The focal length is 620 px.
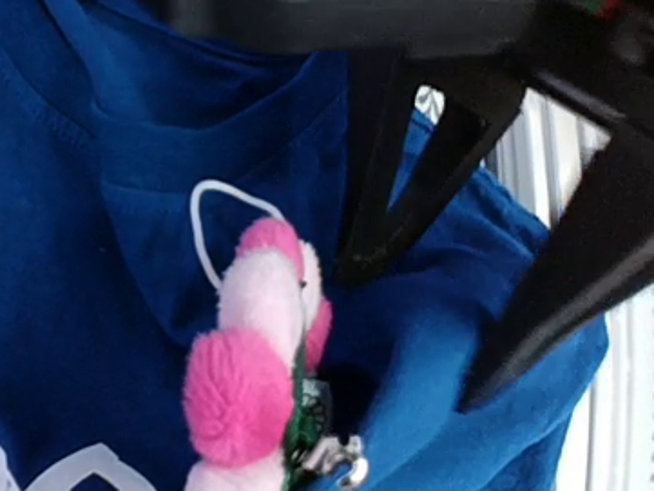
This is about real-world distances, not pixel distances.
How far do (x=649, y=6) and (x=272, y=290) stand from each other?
3.22 inches

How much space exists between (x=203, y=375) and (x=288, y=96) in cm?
12.4

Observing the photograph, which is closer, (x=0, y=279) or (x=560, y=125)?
(x=0, y=279)

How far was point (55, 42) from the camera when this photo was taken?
15.2 cm

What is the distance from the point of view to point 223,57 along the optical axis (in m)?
0.18

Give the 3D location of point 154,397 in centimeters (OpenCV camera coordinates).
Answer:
(-4.4, 4.0, 15.3)

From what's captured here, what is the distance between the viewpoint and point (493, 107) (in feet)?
0.55

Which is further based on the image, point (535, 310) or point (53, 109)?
point (53, 109)

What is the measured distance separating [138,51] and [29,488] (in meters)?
0.12

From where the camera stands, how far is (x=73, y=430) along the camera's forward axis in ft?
0.46

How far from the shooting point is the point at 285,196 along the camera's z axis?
0.18 metres

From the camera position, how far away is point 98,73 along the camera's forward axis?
0.15 m

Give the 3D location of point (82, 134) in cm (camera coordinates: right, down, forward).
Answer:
(-6.5, -2.9, 15.4)

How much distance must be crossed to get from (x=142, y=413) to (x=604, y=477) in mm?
215

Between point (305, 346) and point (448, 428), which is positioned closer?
point (305, 346)

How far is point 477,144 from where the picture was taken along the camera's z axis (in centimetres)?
17.1

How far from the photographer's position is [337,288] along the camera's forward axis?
171mm

